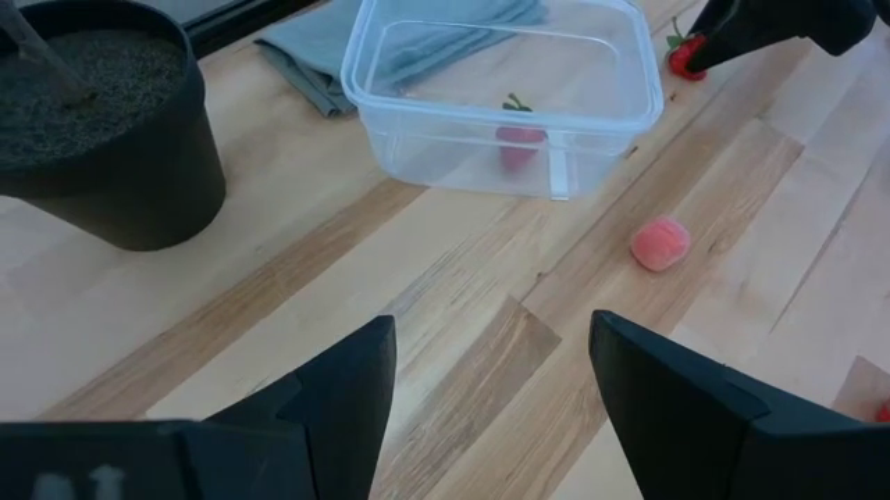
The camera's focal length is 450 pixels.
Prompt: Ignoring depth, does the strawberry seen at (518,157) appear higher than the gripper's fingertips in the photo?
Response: Yes.

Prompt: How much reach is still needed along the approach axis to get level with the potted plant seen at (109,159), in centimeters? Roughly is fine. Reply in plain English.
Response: To be level with the potted plant seen at (109,159), the gripper must still advance 11 centimeters.

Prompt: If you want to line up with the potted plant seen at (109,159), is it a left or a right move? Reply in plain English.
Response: Relative to my fingers, the potted plant seen at (109,159) is on my left.

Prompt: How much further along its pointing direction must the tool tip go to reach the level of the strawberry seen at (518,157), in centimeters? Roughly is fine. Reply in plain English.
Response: The fingertips would come level with the strawberry seen at (518,157) after a forward move of 17 centimeters.

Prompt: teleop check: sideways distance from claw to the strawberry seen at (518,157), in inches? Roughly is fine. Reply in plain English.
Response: The side-to-side move that centers the gripper on the strawberry seen at (518,157) is 1 inch right.

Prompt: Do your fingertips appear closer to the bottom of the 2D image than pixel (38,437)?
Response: No.

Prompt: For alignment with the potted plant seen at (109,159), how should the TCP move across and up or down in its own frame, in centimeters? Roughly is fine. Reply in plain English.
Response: Aligning the claw with the potted plant seen at (109,159) in the tool frame takes 16 centimeters to the left and 3 centimeters up.

